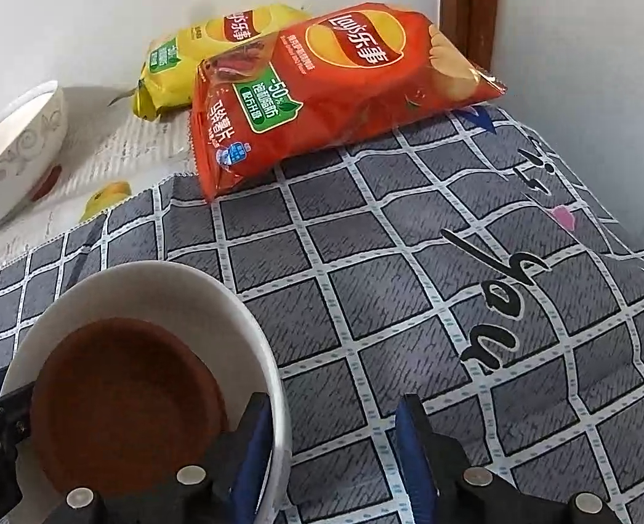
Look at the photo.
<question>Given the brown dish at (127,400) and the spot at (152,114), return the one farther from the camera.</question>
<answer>The spot at (152,114) is more distant.</answer>
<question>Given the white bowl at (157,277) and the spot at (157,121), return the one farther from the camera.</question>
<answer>The spot at (157,121) is more distant.</answer>
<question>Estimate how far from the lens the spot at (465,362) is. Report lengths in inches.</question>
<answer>Approximately 5.3 inches.</answer>
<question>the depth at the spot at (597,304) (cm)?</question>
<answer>Somewhere near 13.7 centimetres.</answer>
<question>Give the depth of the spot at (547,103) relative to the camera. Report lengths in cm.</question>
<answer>Depth: 33.7 centimetres.</answer>
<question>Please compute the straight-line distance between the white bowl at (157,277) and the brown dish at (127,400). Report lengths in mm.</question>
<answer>I get 46 millimetres.</answer>
